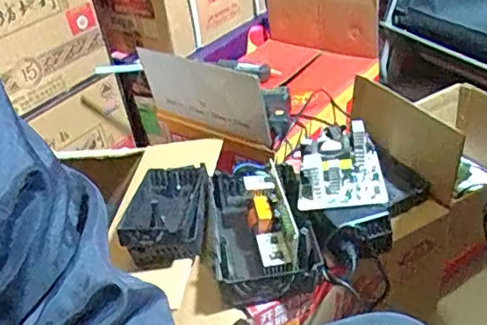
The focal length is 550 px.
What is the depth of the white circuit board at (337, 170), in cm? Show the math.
Endpoints: (352, 119), (352, 206)
Actual span ≈ 11.7 cm
Span in the image = 206 - 119 = 87 px
Distance from the camera = focal length × actual span / span in the image = 550 × 11.7 / 87 = 74.0 cm
